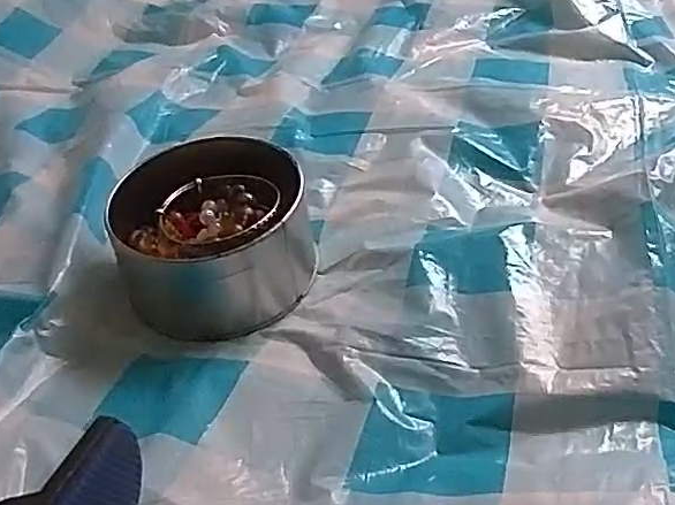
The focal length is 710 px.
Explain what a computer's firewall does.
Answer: A firewall monitors network traffic and blocks connections that aren't allowed.
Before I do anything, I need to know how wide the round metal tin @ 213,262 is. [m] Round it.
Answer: Approximately 0.09 metres.
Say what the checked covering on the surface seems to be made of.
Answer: It seems to be made of thin, shiny plastic.
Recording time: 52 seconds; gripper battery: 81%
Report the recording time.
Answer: The recording time is 52 seconds.
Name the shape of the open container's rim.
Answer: Round, like a circle
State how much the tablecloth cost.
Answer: Can't tell from the photo
